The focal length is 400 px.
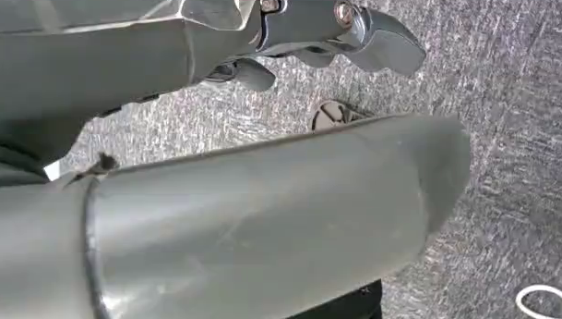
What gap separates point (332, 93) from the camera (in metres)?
0.71

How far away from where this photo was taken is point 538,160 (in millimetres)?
550

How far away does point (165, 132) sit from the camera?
0.97 metres

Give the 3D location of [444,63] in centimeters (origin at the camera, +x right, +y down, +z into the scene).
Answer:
(24.7, -14.5, 58.8)

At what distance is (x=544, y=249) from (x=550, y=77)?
25.9 centimetres

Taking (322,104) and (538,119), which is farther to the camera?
(322,104)

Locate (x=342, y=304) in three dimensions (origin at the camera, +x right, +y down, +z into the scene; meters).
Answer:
(0.045, 0.104, 0.283)

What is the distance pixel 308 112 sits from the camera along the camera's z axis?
744 mm

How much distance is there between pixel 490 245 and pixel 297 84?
43.2 centimetres

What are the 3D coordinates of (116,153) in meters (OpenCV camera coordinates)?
(-0.431, -0.014, 1.096)

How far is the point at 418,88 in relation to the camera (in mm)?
619

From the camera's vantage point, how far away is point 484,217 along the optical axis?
2.020 feet

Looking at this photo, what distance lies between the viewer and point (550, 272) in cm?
58.0

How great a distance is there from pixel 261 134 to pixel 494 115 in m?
0.43

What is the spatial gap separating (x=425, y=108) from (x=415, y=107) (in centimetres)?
1.6

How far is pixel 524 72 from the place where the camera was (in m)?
0.53

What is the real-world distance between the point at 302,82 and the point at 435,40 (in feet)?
0.81

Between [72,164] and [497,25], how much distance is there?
1.16 meters

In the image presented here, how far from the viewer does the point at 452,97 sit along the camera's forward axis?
0.59m
